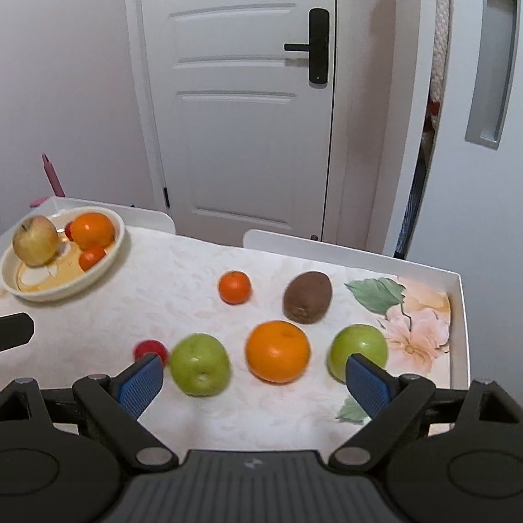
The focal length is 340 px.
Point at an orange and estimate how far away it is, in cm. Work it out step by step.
Position in the image: (276, 348)
Edge pixels: (245, 351), (310, 351)
Apparent size = 310 − 245 = 65 px
Real size ≈ 5.6 cm
Distance = focal length × real size / apparent size = 340 × 5.6 / 65 = 29.3 cm
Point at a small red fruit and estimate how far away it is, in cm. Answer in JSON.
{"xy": [151, 344], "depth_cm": 30.3}
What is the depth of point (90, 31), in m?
0.857
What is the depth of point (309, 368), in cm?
30.7
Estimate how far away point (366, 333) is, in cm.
27.4
